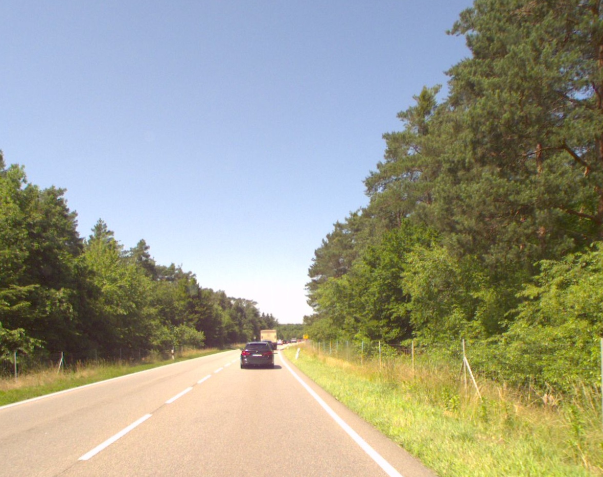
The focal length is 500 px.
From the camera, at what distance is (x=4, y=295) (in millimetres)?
24015

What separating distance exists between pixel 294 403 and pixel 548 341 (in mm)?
9233

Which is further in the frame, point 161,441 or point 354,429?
point 354,429

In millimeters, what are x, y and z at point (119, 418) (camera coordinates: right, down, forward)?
(-3622, 3494, 9112)

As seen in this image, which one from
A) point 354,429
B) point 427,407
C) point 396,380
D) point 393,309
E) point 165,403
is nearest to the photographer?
point 354,429

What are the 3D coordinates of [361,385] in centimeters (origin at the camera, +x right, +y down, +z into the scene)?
(186, 446, 1506)

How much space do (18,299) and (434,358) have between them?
21499 millimetres

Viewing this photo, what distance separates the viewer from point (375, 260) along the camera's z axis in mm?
42977

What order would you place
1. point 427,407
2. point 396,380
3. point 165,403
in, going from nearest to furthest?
point 427,407 → point 165,403 → point 396,380

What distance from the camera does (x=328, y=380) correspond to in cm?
1651

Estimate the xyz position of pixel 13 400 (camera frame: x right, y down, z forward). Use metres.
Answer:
(-7.77, 4.19, 12.07)

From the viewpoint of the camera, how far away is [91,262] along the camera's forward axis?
3946 cm

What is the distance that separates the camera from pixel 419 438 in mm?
6798

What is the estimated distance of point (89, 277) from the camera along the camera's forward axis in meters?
34.0

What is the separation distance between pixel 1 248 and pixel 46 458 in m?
23.6

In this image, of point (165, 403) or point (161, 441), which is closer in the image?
point (161, 441)

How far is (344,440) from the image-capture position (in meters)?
7.15

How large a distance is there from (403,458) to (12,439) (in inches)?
238

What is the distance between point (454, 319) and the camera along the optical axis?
919 inches

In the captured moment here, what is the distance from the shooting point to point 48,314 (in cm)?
2643

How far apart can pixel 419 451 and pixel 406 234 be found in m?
33.3

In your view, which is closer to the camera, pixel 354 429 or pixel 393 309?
pixel 354 429

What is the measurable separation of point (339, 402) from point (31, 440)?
23.3 feet
